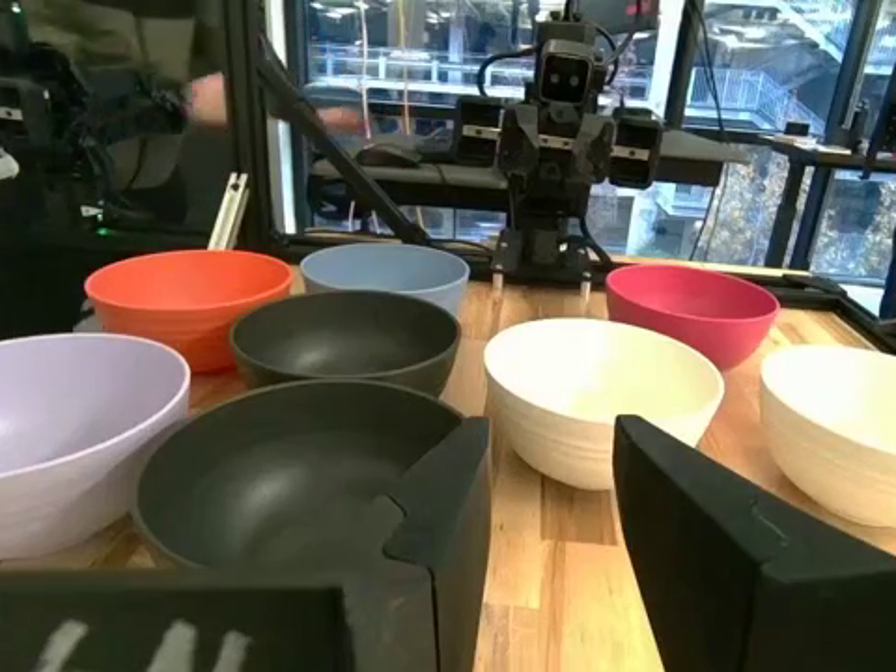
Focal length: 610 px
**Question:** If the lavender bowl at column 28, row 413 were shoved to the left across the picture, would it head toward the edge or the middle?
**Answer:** The edge

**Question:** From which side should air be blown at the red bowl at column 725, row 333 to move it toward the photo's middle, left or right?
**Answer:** Right

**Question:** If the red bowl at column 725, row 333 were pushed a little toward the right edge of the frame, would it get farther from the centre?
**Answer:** Yes

